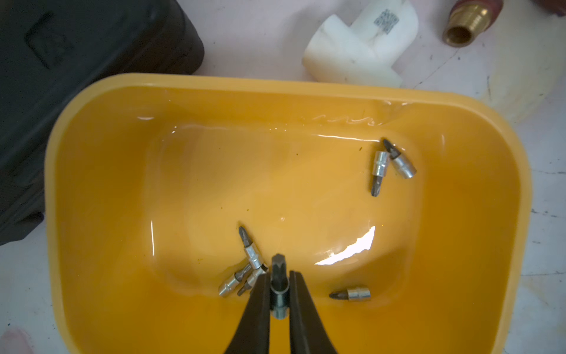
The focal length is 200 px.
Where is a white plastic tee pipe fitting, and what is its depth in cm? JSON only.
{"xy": [352, 54], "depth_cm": 12.0}
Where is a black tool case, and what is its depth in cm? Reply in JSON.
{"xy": [69, 42], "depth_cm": 9.6}
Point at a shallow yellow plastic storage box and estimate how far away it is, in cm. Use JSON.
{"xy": [179, 157], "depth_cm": 15.9}
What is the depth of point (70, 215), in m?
0.108
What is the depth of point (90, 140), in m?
0.108
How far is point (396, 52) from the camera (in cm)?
12.4
